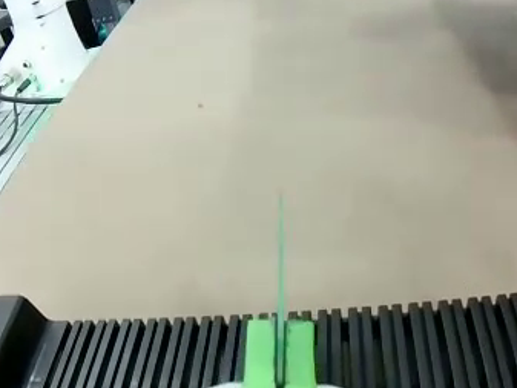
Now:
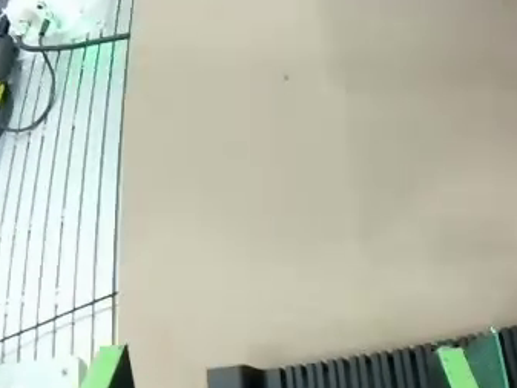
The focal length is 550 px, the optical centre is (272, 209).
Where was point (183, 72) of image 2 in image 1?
[110, 99]
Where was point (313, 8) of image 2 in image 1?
[247, 60]
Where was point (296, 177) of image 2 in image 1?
[172, 174]
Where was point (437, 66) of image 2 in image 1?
[349, 101]
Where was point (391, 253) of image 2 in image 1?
[243, 241]
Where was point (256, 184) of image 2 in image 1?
[132, 178]
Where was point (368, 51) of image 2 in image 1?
[285, 89]
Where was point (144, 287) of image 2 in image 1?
out of view
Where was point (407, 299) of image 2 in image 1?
[245, 285]
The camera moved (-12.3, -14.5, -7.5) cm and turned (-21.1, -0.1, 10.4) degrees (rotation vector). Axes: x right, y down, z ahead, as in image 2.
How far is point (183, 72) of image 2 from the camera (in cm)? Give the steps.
Same point in image 1: (110, 99)
Lens distortion: too large to triangulate
Estimated depth ~ 59.5 cm
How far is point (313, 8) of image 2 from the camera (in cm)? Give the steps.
Same point in image 1: (247, 60)
Lens distortion: too large to triangulate
Estimated depth ~ 58.3 cm
